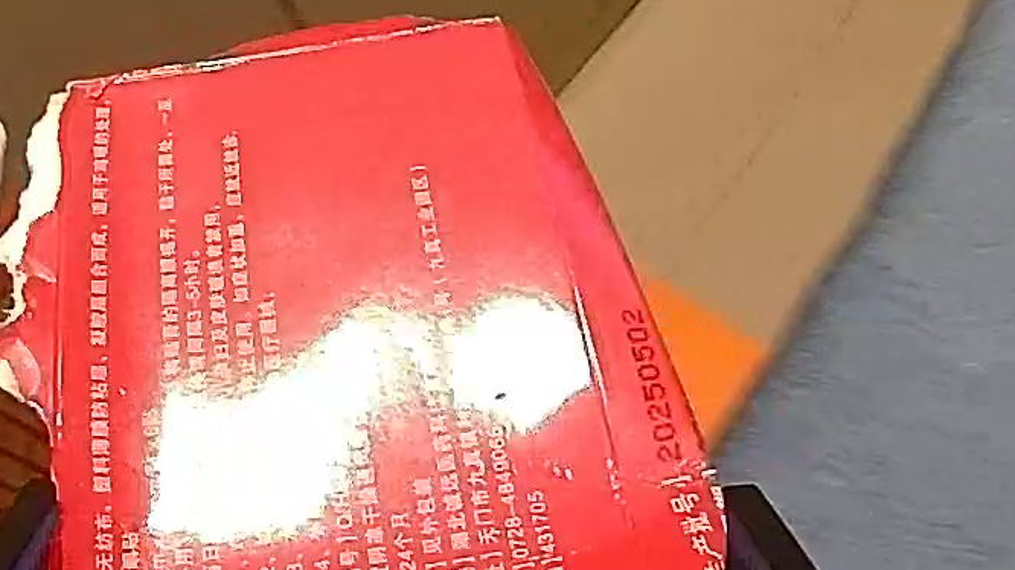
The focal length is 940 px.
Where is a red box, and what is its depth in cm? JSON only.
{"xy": [390, 499], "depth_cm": 10.8}
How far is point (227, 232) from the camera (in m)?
0.130
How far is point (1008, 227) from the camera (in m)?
0.178
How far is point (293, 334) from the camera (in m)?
0.121
